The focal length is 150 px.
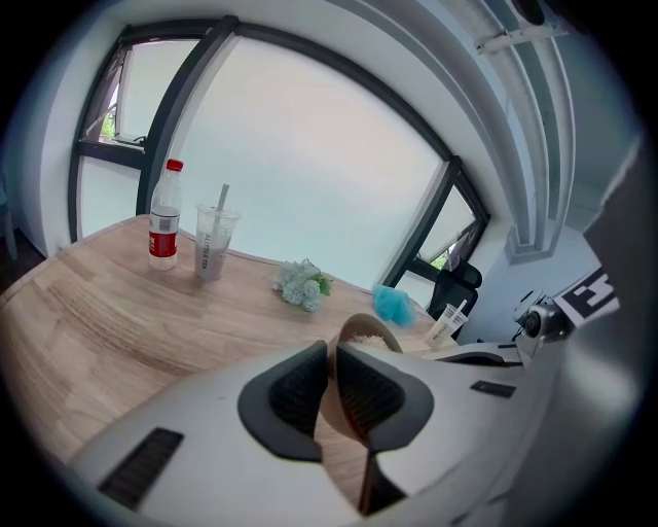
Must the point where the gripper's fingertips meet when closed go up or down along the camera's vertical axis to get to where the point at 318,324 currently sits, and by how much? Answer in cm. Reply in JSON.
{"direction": "down", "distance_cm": 9.9}

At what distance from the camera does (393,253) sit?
112.6 cm

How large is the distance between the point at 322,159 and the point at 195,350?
2.846 feet

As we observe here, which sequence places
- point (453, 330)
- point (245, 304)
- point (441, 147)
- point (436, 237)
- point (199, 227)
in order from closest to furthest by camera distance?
1. point (199, 227)
2. point (245, 304)
3. point (453, 330)
4. point (441, 147)
5. point (436, 237)

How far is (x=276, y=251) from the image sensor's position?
2.849ft

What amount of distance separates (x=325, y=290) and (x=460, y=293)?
1.22 m

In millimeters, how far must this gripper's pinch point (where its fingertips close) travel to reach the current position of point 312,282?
246

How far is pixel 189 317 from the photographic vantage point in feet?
0.65

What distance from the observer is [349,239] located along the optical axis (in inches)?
38.01

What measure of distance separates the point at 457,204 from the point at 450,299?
90.2 cm

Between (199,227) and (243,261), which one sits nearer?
(199,227)

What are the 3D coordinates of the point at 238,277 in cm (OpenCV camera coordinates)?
(-22.3, 4.4, 35.2)

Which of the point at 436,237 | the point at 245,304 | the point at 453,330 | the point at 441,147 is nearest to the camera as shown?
the point at 245,304

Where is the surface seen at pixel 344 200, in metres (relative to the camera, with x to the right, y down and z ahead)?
(0.099, -0.340, 0.846)

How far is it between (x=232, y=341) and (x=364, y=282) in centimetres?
106.1

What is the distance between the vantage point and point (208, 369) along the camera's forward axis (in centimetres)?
15.1

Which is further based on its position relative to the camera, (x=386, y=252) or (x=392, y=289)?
(x=386, y=252)

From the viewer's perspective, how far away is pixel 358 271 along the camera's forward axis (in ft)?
3.62

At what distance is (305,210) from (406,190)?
68.6cm

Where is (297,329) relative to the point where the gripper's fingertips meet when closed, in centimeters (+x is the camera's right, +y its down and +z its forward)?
(-7.0, 9.3, 19.2)

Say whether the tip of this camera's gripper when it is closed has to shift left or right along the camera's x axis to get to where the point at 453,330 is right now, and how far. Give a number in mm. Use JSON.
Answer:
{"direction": "right", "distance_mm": 425}

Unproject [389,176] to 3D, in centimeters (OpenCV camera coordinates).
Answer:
(37.9, -51.3, 85.0)

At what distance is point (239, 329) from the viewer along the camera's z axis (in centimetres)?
23.4

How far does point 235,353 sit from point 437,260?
2061 millimetres

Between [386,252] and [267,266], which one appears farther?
[386,252]

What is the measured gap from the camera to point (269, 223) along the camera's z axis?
789mm

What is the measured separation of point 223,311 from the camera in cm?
24.8
